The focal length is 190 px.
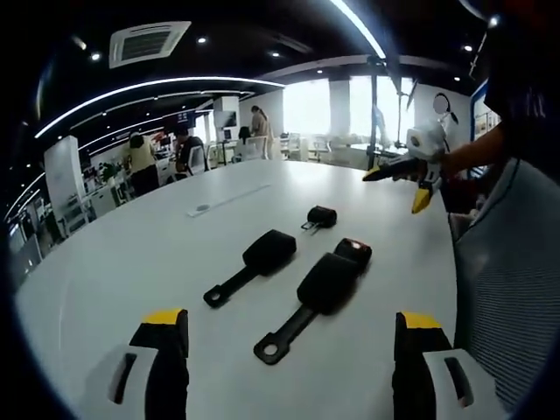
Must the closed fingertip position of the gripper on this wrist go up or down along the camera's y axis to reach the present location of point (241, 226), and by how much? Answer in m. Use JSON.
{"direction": "up", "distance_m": 0.055}

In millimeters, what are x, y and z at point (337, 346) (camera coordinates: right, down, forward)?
(46, 118, 147)

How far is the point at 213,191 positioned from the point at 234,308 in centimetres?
49.0

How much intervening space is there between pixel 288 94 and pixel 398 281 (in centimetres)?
481.4

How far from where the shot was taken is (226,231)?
0.346 m

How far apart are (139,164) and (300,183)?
84.36 inches

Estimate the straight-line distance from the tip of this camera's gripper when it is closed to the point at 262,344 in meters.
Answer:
0.070

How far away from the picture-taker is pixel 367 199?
1.496 feet

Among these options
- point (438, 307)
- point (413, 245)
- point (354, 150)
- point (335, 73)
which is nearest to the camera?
point (438, 307)

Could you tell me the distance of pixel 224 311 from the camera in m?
0.187

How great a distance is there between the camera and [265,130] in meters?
2.648

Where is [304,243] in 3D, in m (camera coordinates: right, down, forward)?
(0.025, 0.032, 0.303)

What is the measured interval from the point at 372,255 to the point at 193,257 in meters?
0.285

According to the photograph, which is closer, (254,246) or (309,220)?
(254,246)

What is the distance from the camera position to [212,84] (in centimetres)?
336.1

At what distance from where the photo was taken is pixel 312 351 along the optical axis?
145 mm

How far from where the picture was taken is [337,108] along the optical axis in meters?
3.178

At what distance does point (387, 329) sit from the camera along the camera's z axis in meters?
0.154

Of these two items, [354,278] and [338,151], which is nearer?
[354,278]

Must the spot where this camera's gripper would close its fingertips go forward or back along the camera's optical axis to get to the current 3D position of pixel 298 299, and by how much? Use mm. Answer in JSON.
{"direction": "forward", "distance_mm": 78}

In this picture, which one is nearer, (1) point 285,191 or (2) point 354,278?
(2) point 354,278

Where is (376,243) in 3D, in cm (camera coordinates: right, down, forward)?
(14.8, 3.3, 29.0)

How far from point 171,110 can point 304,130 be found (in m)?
4.160

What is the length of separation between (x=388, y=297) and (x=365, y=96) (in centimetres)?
383.1

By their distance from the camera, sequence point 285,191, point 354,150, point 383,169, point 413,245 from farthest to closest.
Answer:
point 354,150 → point 285,191 → point 383,169 → point 413,245

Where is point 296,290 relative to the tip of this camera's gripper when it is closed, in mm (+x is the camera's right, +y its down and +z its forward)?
(4, 22, 101)

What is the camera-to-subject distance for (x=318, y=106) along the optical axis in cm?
342.4
